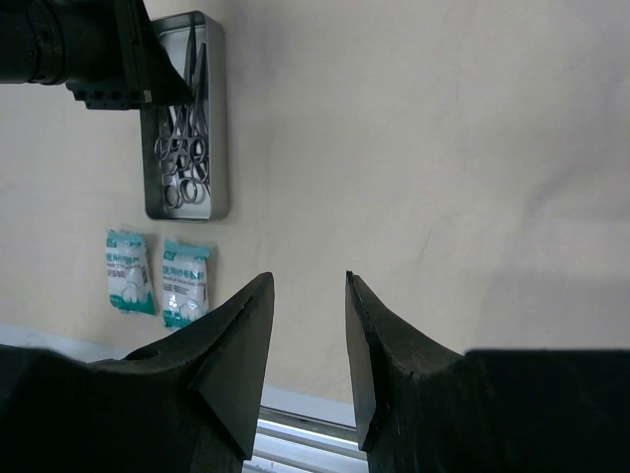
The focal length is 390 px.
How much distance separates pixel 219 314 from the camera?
0.104 metres

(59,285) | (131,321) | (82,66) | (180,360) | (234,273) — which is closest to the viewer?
(180,360)

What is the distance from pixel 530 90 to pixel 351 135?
14.7 centimetres

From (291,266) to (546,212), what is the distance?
0.229 m

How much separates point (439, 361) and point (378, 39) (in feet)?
1.078

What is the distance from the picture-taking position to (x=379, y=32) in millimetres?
334

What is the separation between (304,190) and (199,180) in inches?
4.70

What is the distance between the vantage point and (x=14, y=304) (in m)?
0.572

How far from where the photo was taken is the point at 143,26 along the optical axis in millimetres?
318

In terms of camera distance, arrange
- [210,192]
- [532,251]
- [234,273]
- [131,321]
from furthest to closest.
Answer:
[131,321] > [234,273] > [210,192] > [532,251]

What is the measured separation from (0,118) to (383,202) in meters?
0.534

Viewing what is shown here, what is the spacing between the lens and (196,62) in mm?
403

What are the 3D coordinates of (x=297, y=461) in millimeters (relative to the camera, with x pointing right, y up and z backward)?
(-19, -243, -422)

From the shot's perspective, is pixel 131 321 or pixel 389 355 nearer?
pixel 389 355

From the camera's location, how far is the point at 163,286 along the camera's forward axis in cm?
43.1

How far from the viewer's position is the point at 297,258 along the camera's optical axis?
38.9 centimetres

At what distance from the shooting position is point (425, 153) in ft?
1.089

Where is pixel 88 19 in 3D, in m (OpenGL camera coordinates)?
(-0.162, 0.155, -0.280)

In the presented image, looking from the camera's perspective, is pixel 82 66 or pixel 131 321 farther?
pixel 131 321

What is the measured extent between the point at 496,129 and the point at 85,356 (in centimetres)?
56.0

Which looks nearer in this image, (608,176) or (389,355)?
(389,355)

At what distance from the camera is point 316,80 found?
1.180 ft

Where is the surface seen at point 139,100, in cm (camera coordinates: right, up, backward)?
(-14.0, 10.9, -31.4)
